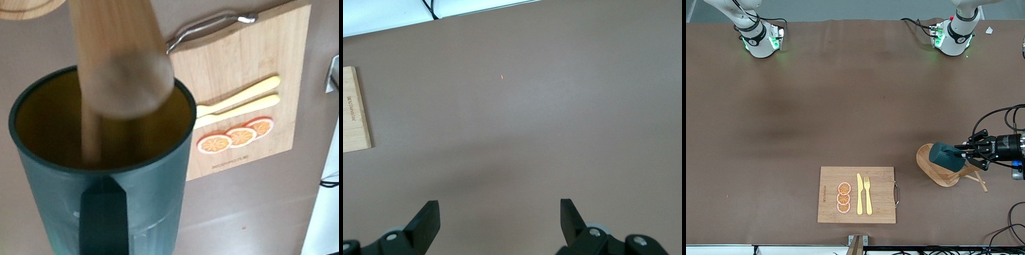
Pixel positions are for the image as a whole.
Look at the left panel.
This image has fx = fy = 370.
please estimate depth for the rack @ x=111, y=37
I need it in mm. It's about 89 mm away.
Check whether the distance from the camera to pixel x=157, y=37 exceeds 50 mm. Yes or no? yes
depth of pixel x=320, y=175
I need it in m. That's 0.891 m.
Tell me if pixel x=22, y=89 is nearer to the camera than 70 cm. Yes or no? yes
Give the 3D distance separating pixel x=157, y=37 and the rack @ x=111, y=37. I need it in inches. Somewhere around 0.5 in.
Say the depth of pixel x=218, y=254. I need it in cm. 120.9 cm or so.
